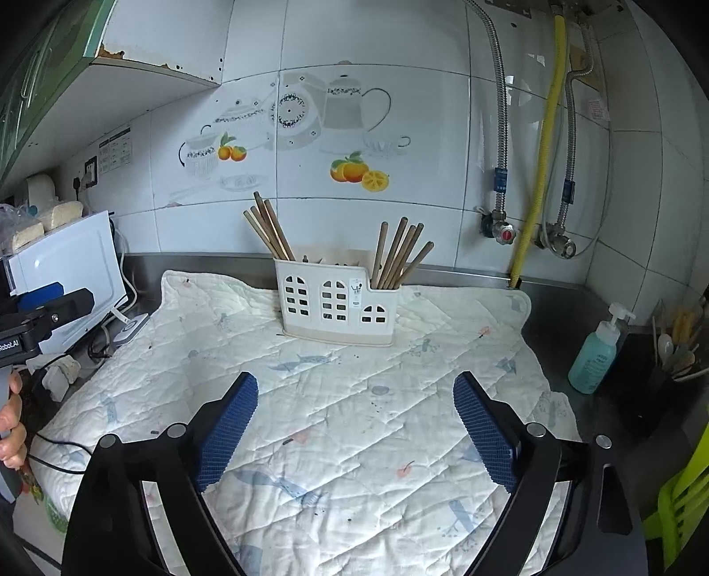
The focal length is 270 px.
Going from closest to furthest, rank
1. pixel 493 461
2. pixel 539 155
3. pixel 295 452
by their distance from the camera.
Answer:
pixel 493 461 → pixel 295 452 → pixel 539 155

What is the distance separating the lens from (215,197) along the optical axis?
1.523ft

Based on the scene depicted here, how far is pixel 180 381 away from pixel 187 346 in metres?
0.089

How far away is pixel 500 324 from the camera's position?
0.473m

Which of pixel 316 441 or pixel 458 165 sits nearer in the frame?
pixel 316 441

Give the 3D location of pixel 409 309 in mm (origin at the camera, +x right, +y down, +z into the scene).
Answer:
(98, 14, 479)

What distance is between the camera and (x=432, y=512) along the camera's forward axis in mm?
199

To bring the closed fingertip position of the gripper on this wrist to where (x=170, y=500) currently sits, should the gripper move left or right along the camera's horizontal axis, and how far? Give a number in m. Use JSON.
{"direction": "left", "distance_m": 0.045}

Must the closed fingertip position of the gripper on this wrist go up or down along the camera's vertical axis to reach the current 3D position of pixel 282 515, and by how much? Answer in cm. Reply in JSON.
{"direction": "down", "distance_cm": 16.8}

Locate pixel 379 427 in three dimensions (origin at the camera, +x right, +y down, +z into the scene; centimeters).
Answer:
(3.1, 15.1, 30.1)

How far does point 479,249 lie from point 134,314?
0.776m

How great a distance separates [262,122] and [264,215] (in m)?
0.204

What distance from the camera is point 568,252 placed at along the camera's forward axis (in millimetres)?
345

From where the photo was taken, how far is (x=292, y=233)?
485 millimetres

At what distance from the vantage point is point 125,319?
445 millimetres

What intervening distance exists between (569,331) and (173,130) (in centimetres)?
95.2

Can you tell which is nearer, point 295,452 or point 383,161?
point 295,452

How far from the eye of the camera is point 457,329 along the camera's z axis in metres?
0.479

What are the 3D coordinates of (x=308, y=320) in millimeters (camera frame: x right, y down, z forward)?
(-74, 31, 443)

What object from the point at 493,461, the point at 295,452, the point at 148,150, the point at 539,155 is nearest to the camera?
the point at 493,461

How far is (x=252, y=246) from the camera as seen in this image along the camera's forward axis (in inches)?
19.90

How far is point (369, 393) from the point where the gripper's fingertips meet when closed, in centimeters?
24.0

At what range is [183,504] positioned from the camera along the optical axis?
0.134 ft

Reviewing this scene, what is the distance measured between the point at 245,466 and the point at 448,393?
27.7cm

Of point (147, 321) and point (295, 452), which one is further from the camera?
point (147, 321)

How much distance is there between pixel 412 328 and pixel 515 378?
205mm

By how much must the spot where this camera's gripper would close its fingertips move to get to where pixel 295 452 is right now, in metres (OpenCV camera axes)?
(-0.065, 0.130, 0.135)
